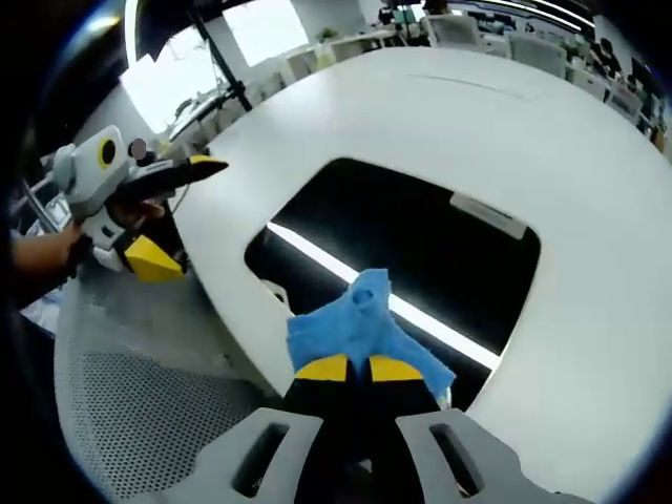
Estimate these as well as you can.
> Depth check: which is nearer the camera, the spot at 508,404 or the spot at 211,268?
The spot at 508,404.
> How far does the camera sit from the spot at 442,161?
203 millimeters.
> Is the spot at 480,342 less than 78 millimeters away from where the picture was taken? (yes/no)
No.
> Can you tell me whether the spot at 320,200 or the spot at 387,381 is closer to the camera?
The spot at 387,381.
